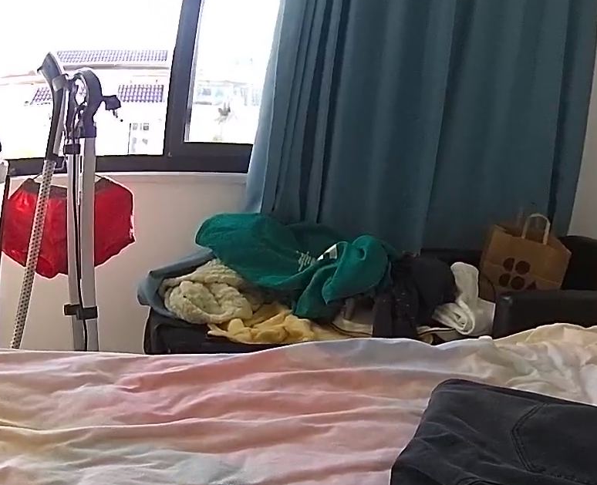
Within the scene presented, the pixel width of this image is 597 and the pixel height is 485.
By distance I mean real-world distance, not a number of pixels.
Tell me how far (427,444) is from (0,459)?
45.2cm

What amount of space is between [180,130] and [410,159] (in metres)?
0.823

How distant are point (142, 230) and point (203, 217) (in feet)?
0.714

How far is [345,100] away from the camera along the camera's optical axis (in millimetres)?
1923

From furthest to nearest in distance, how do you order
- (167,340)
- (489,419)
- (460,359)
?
(167,340)
(460,359)
(489,419)

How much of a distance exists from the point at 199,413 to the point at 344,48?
59.64 inches

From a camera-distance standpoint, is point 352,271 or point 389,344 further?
point 352,271

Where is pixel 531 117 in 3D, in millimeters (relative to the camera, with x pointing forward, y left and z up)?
(2124, -889, 524)

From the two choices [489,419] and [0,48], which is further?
[0,48]

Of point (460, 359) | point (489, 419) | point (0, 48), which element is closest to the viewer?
point (489, 419)

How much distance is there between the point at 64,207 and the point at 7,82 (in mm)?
900

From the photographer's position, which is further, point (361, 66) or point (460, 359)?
point (361, 66)

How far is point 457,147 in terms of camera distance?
2.073 metres

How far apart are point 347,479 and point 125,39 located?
6.146ft

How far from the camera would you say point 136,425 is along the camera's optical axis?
2.011ft

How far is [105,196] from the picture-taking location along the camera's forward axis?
1.517 metres

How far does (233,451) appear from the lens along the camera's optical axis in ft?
1.966

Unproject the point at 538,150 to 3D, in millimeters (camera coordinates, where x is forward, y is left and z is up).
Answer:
(2161, -940, 397)

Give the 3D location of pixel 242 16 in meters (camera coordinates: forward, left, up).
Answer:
(2.002, 0.237, 0.829)

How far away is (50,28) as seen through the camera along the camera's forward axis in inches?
75.48

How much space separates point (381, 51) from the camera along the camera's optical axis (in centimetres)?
193.2

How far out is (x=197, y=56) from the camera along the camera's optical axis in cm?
200.5

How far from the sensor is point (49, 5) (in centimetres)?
189.9
